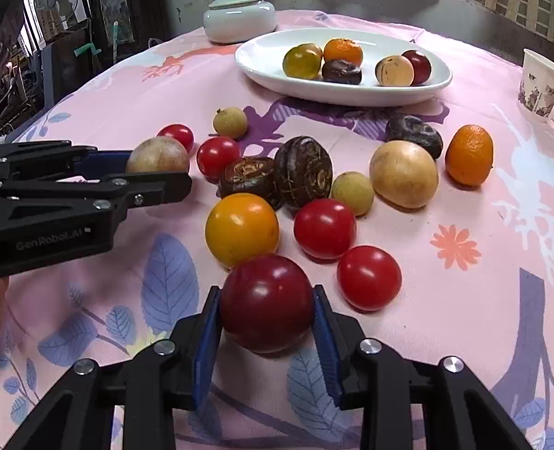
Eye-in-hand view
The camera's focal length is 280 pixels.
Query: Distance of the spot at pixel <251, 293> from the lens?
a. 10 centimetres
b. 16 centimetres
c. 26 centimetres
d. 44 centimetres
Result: a
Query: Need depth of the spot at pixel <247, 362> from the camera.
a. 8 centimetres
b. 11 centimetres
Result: b
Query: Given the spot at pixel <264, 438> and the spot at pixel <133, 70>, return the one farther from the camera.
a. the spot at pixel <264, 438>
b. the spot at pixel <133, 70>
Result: b
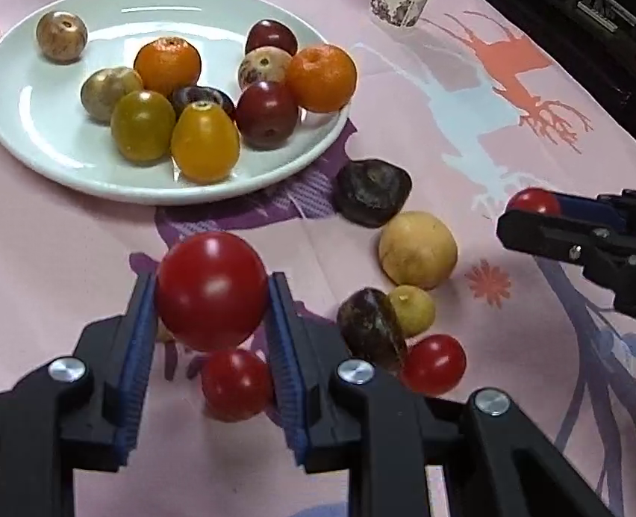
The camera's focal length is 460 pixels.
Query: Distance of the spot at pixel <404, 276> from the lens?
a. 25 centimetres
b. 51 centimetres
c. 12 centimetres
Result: a
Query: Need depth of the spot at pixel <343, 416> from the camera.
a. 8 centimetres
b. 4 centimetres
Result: a
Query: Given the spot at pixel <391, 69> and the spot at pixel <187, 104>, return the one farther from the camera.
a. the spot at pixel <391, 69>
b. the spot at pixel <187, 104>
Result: a
